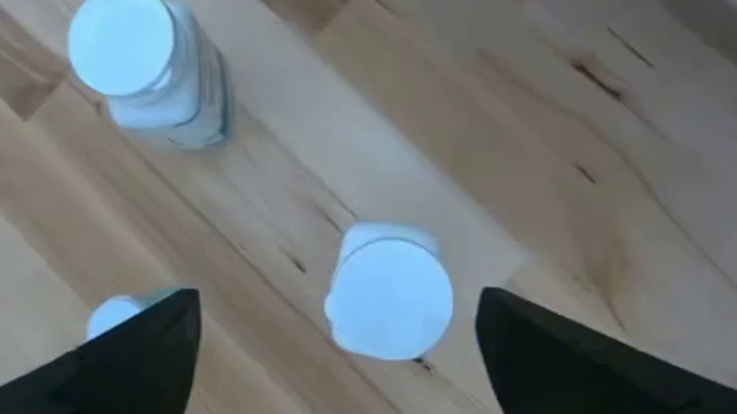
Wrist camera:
Lining the jaws up with the white bottle near x=145, y=57 requires a translation of 2.5 in to the left and 2.0 in up.
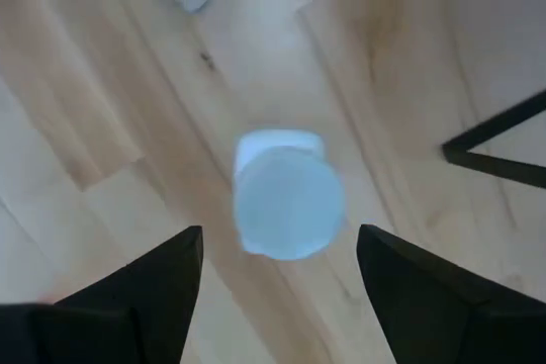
Lining the jaws up with the white bottle near x=289, y=195 requires a translation of 0.1 in to the right and 0.5 in up.
